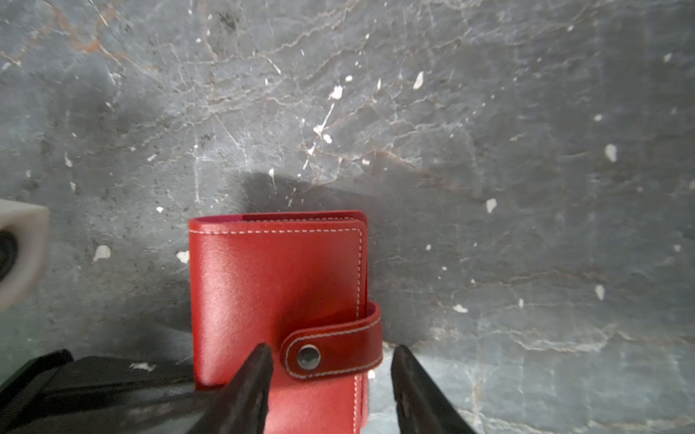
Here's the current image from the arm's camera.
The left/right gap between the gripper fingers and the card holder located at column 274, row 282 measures 2 centimeters to the left.
